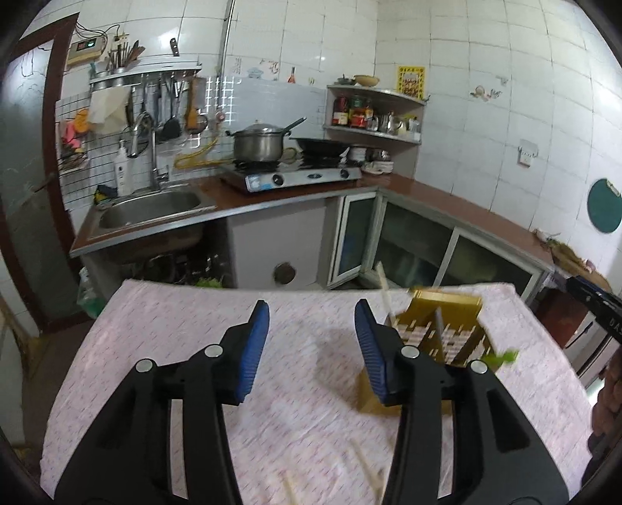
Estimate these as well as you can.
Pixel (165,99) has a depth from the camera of 0.84 metres.
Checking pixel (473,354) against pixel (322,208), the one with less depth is pixel (473,354).
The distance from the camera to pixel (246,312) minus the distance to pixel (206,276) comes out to -0.79 metres.
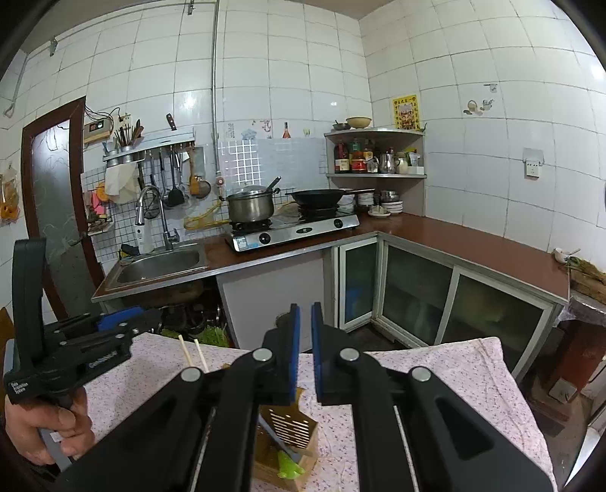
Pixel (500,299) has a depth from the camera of 0.72 metres.
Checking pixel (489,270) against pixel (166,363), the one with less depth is pixel (166,363).
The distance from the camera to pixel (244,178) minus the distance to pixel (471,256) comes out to 0.59 metres.
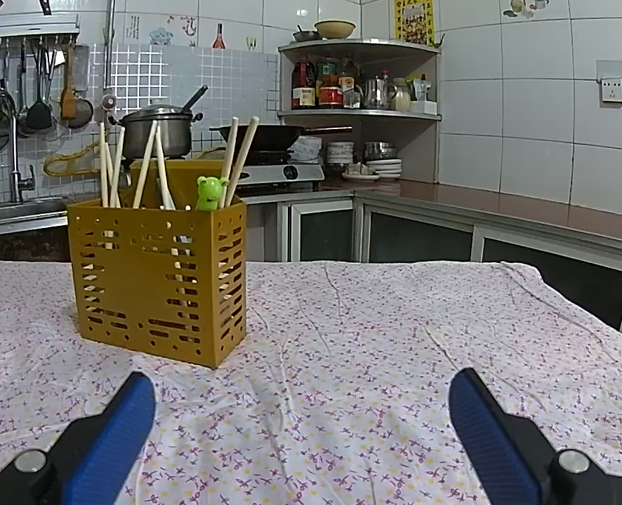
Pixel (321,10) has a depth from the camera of 2.01 metres.
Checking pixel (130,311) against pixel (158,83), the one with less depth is pixel (130,311).
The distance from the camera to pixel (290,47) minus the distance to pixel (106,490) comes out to 1.78 metres.
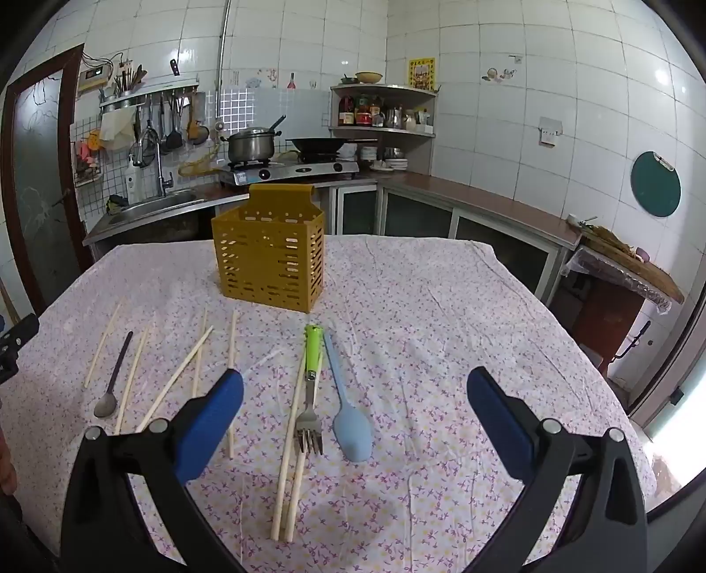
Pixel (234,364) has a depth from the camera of 0.29 metres.
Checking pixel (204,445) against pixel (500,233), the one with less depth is pixel (204,445).
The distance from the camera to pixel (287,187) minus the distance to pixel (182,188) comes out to -0.87 metres.
